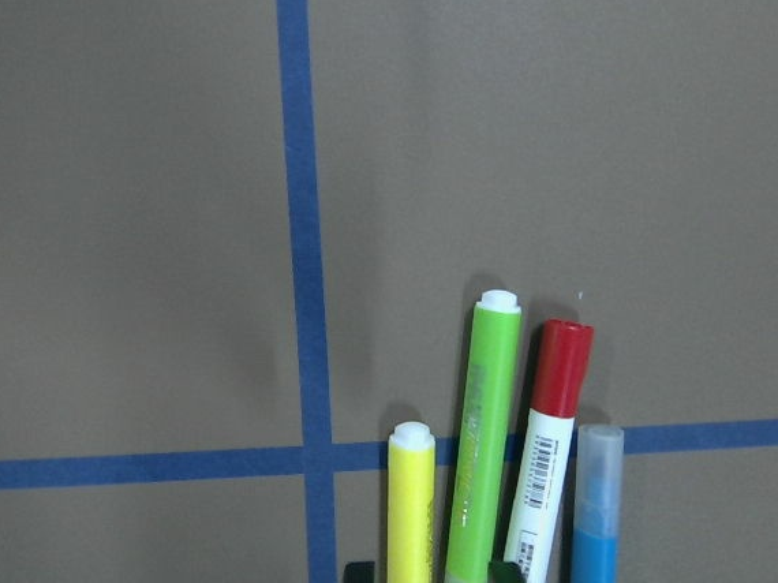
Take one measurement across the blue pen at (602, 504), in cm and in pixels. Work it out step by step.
Real size ≈ 1.5 cm
Edges: (575, 503), (619, 505)
Size in pixels = √((619 − 575)² + (505 − 503)²) = 44 px
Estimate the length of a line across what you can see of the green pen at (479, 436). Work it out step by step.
Real size ≈ 1.5 cm
Edges: (461, 434), (505, 439)
Size in pixels = √((505 − 461)² + (439 − 434)²) = 44 px
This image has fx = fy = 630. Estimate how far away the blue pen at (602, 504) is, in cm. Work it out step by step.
Distance = focal length × real size / size in pixels = 630 × 1.5 / 44 = 21.5 cm
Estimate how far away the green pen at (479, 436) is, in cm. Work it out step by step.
Distance = focal length × real size / size in pixels = 630 × 1.5 / 44 = 21.5 cm
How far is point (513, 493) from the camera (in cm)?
22.6
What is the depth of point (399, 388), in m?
0.221
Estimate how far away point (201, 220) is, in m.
0.211
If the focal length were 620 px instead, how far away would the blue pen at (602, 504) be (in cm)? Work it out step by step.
Distance = focal length × real size / size in pixels = 620 × 1.5 / 44 = 21.1 cm
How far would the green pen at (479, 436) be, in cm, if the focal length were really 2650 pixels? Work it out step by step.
Distance = focal length × real size / size in pixels = 2650 × 1.5 / 44 = 90.3 cm
